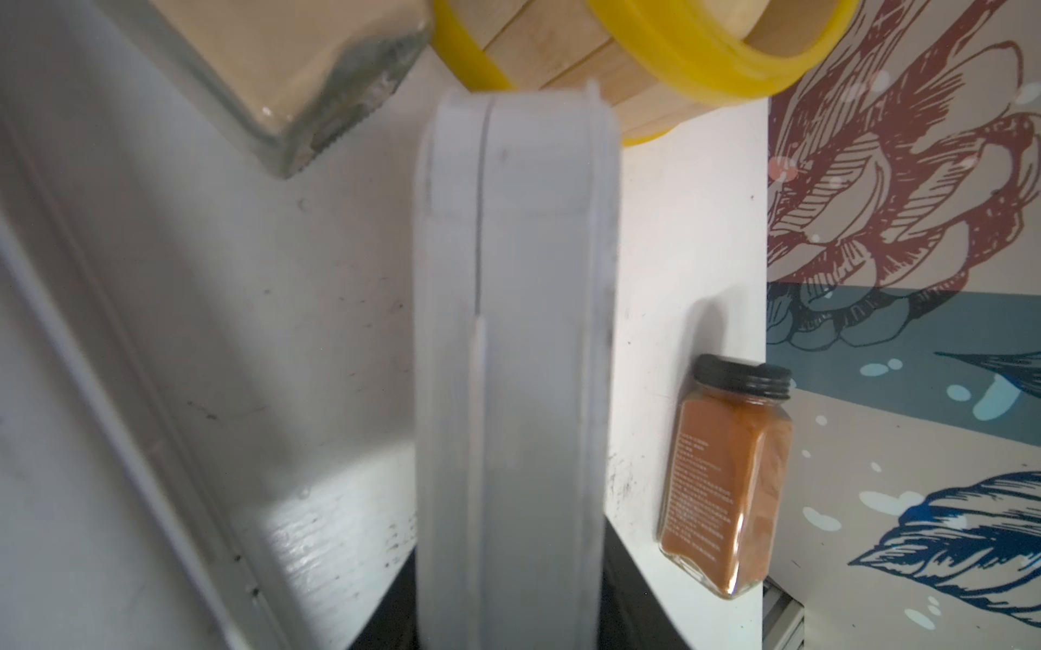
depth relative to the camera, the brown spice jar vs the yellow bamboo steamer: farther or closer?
farther
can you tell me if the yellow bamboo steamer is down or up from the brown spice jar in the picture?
up
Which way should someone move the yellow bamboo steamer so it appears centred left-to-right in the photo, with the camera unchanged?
left
